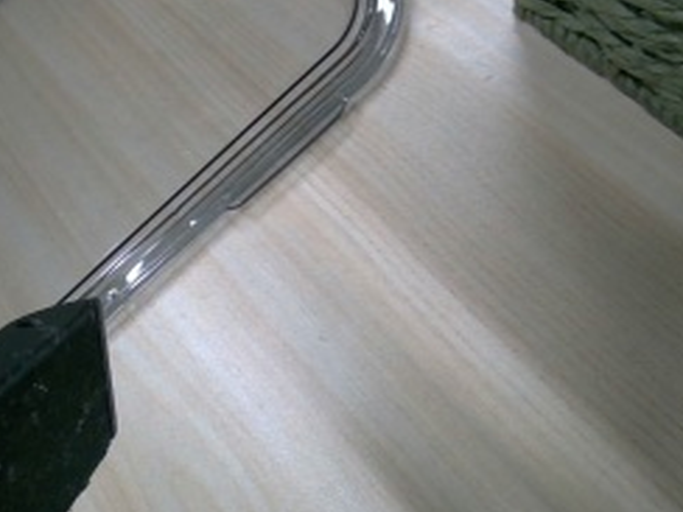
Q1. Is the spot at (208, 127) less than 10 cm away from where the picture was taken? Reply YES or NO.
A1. NO

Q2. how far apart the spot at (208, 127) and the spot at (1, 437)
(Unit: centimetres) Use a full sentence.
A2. Taking depth into account, the spot at (208, 127) and the spot at (1, 437) are 12.7 cm apart.

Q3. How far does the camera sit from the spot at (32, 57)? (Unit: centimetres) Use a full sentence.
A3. Seen from the camera, the spot at (32, 57) lies at a depth of 20.7 cm.

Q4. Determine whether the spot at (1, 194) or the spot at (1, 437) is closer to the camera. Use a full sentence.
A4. Of the spot at (1, 194) and the spot at (1, 437), the one in front from the camera's view is the spot at (1, 437).

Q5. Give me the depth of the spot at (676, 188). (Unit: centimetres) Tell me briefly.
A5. The camera depth at the spot at (676, 188) is 13.3 cm.

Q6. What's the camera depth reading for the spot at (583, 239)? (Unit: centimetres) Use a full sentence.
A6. The z-distance from the camera to the spot at (583, 239) is 13.6 cm.

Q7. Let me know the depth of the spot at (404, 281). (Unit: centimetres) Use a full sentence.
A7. Relative to the camera, the spot at (404, 281) sits at a depth of 14.7 cm.

